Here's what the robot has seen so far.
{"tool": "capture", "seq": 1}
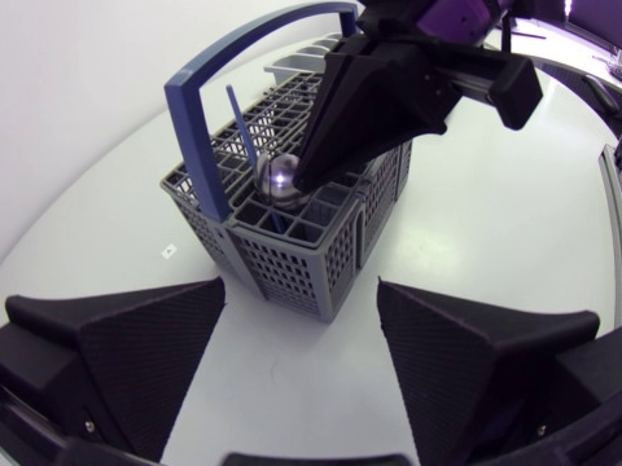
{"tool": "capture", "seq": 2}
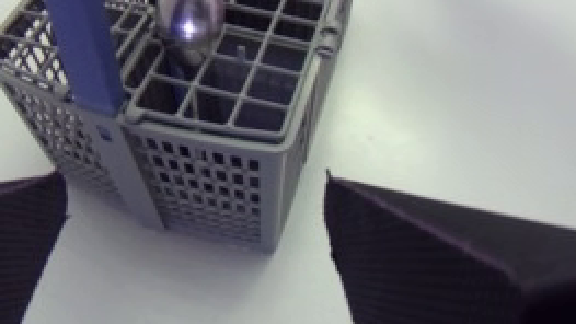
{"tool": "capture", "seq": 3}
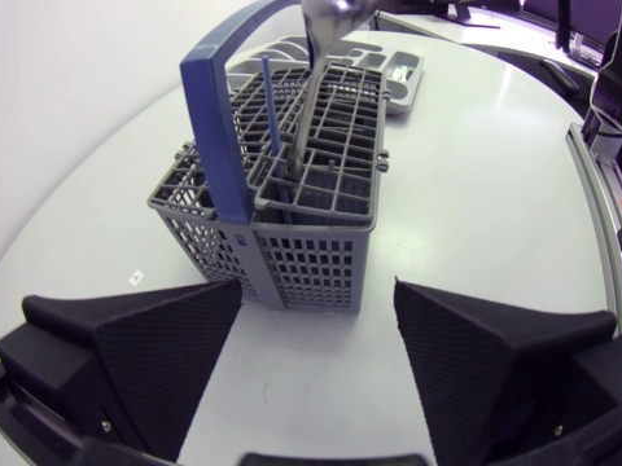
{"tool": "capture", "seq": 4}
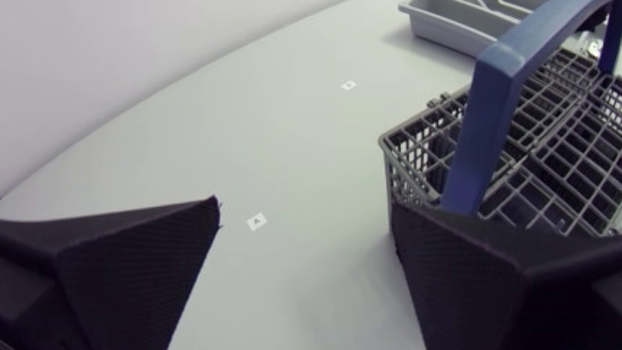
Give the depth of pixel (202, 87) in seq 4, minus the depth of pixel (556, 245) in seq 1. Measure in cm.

26.6 centimeters

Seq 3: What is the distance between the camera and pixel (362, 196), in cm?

16.6 centimeters

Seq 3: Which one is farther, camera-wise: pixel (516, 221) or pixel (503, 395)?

Pixel (516, 221)

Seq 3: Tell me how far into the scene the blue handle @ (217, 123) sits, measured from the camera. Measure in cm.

11.5 centimeters

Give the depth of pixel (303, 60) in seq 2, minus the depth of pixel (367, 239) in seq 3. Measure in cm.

5.2 centimeters

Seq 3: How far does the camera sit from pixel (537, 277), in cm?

23.4 centimeters

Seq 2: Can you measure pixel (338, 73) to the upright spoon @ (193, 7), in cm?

18.7 centimeters

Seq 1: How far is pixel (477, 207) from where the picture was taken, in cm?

30.7 centimeters

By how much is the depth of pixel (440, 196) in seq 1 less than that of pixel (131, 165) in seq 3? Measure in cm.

9.7 centimeters

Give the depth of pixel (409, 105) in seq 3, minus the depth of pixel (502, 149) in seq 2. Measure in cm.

8.0 centimeters

